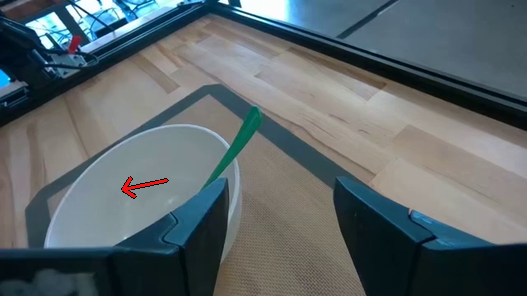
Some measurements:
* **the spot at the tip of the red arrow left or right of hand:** left
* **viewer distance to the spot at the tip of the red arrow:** 24.3 cm
